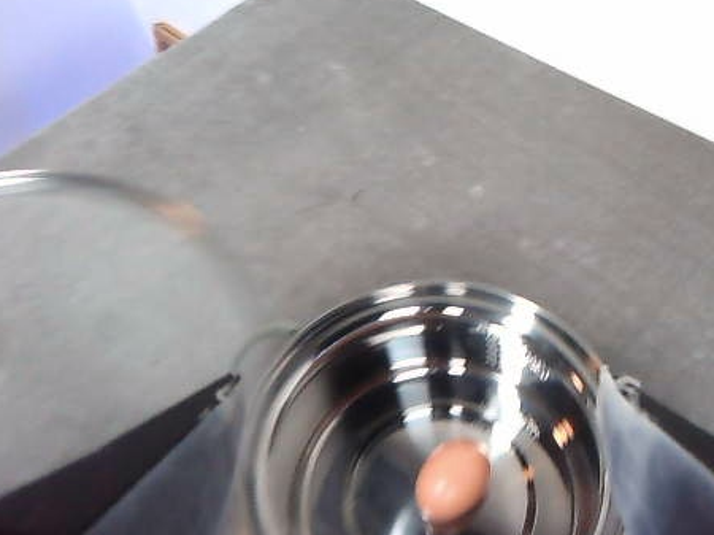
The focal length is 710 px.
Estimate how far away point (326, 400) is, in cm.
46.9
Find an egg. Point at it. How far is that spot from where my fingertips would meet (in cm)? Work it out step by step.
Where the fingertips would meet: pixel (434, 391), depth ≈ 13.4 cm
Egg: pixel (451, 484), depth ≈ 44.7 cm
Ahead = object depth − fingertip depth = 44.7 − 13.4 = 31.3 cm
Right of the fingertips ≈ 1.0 cm
Down from the fingertips ≈ 11.9 cm
Total distance = √(ahead² + right² + down²) = √(31.3² + 1.0² + 11.9²) = 33.5 cm
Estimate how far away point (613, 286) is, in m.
0.626
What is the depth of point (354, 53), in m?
0.823
